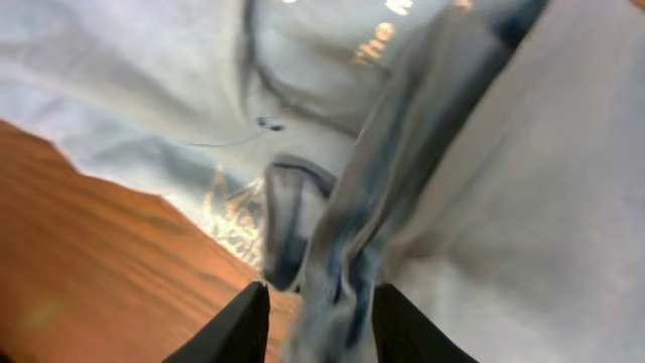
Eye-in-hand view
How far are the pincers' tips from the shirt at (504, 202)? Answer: 8.7 cm
